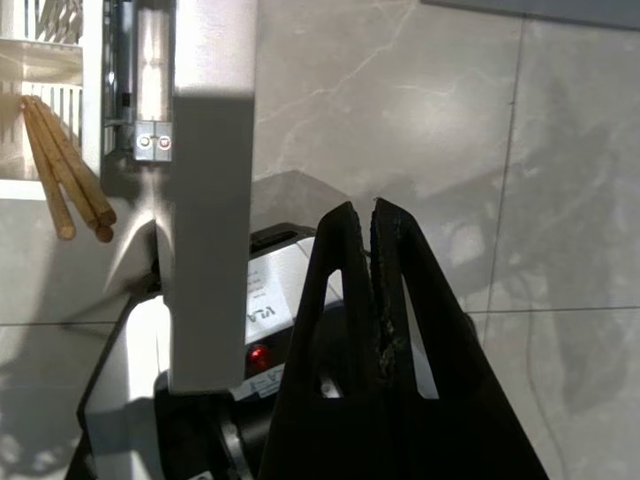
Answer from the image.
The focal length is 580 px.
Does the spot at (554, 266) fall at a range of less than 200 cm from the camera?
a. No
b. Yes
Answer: b
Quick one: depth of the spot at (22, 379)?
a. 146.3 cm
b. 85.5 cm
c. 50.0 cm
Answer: b
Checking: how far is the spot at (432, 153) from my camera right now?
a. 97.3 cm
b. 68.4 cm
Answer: a
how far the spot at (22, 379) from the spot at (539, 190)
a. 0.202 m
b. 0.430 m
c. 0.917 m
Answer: c
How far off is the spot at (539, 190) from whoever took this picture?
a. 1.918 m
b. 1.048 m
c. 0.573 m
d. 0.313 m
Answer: b
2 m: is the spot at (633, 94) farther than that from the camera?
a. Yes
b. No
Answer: b
